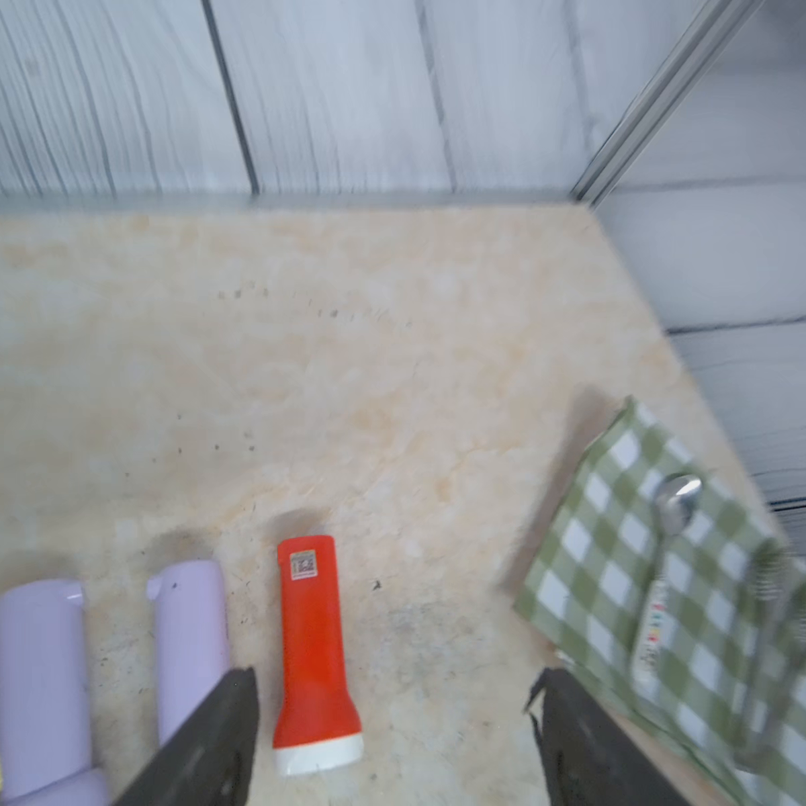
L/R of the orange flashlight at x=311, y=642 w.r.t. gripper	left
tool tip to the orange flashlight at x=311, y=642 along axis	11.0 cm
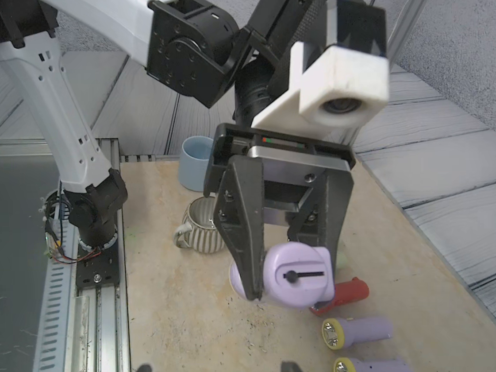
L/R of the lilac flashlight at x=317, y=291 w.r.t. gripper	right
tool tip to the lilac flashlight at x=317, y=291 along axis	6.1 cm
